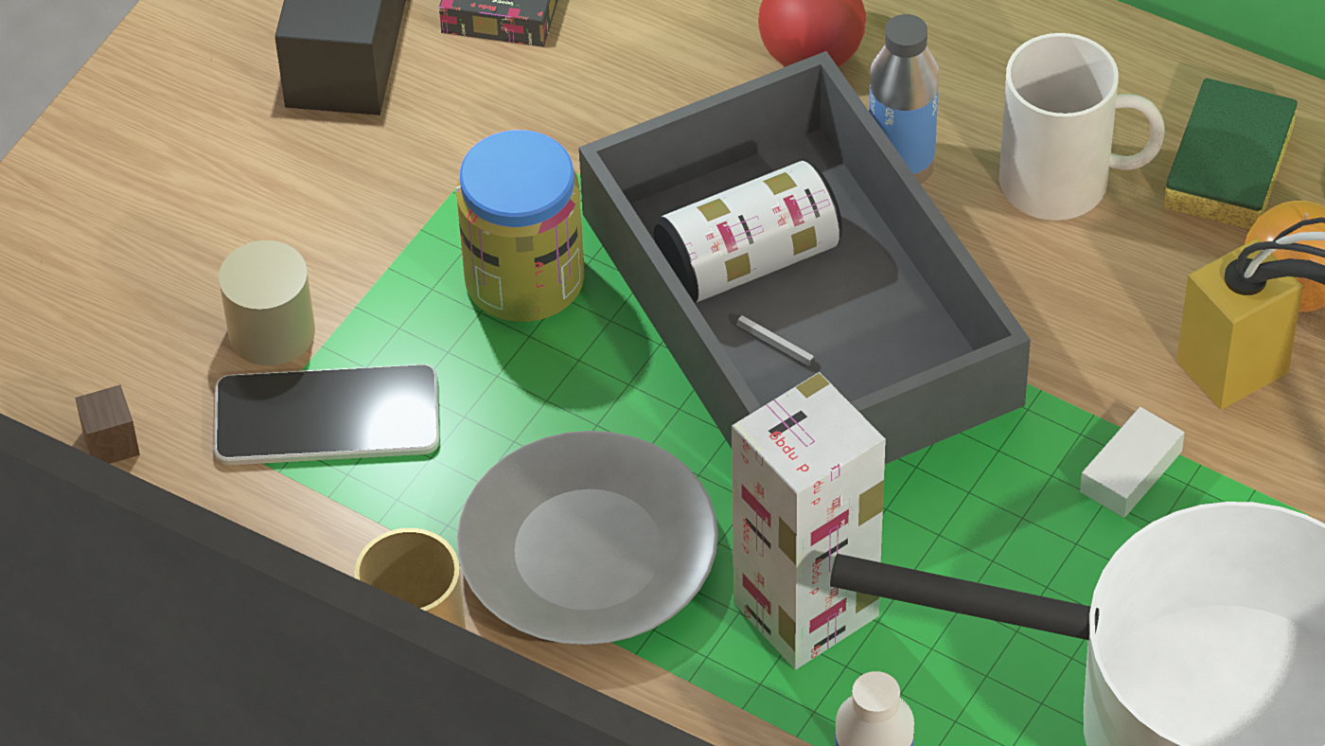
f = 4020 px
How far from the camera would you say the block at [1132, 462] is?
[A] 2.8 m [B] 5.7 m
A
Give me the range from the camera to the point at [887, 186].
[A] 1.3 m [B] 0.3 m [C] 0.6 m [D] 2.9 m
D
Find the distance between the bottle at [907, 93] and the camera.
[A] 2.9 m [B] 2.0 m [C] 1.4 m [D] 0.9 m
A
distance camera the mug at [1065, 126]
[A] 2.8 m [B] 1.4 m
A
